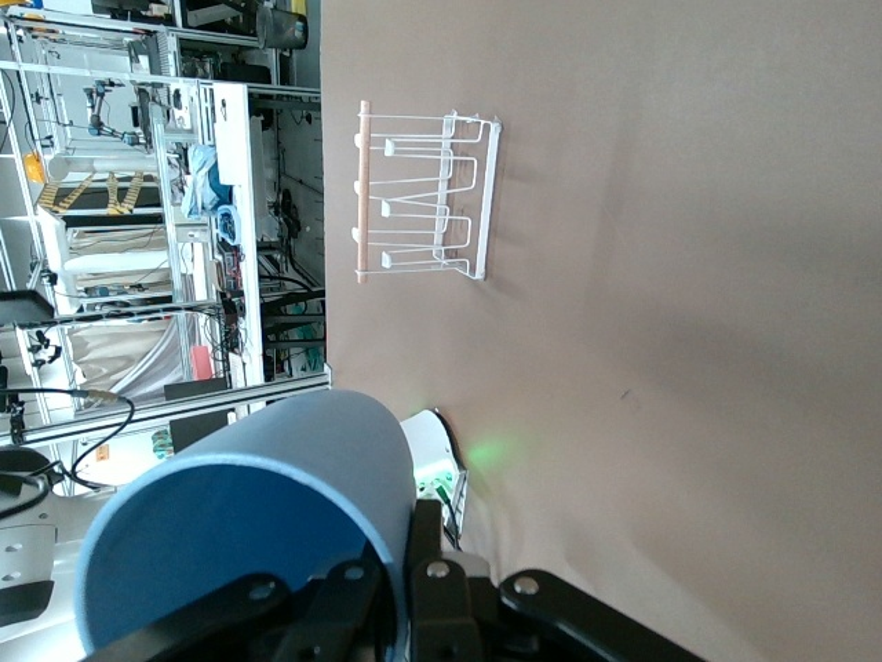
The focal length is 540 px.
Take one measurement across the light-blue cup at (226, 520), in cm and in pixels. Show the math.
Real size ≈ 7.9 cm
Edge pixels: (96, 518), (409, 525)
Size in pixels = sqrt((409 - 96)^2 + (525 - 518)^2) = 313 px
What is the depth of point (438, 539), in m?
0.14
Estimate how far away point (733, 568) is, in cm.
53.2
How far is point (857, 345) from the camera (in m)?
0.41
